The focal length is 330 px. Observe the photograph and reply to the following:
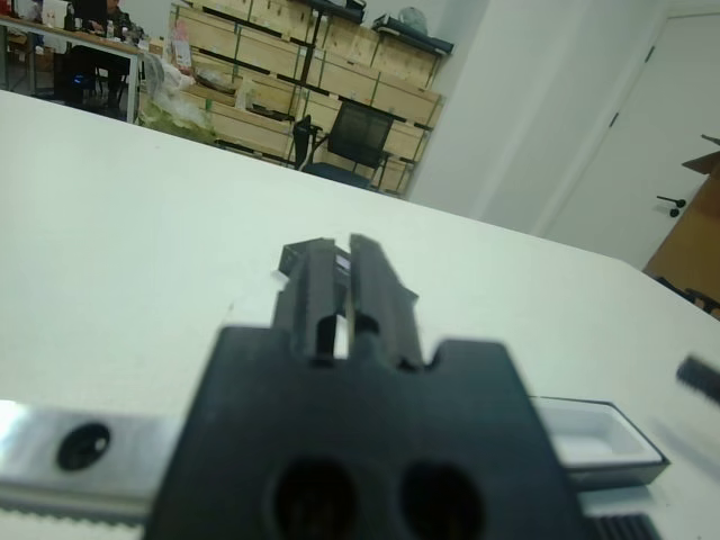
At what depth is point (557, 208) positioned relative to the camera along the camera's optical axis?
2830mm

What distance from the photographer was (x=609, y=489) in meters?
0.190

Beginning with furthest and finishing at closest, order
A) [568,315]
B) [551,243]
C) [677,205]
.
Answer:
1. [677,205]
2. [551,243]
3. [568,315]

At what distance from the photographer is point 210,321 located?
0.701ft

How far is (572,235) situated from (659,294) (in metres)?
2.321

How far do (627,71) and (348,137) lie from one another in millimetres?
2119

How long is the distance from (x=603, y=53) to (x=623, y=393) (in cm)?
314.7

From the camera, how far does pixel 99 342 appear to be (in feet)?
0.574

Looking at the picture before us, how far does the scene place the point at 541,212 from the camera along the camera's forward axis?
2.875m

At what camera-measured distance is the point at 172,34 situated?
2386 millimetres

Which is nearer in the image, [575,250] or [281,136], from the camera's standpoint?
[575,250]

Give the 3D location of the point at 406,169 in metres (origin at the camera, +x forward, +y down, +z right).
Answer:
(2.932, -0.903, 0.588)

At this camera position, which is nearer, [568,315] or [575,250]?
[568,315]

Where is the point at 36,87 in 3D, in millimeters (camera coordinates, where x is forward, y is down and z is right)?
(3070, -1759, -2894)

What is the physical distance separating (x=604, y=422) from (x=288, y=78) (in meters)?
3.083

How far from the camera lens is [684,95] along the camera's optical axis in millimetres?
2008

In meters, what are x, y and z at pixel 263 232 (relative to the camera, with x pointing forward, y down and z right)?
(0.358, -0.042, -0.082)

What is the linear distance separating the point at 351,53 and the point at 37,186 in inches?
117.31

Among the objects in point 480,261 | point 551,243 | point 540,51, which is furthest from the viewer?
point 540,51

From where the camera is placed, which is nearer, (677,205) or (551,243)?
(551,243)

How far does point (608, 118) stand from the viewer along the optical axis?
8.298 ft

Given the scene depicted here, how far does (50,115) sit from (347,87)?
2.390m

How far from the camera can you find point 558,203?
9.220ft
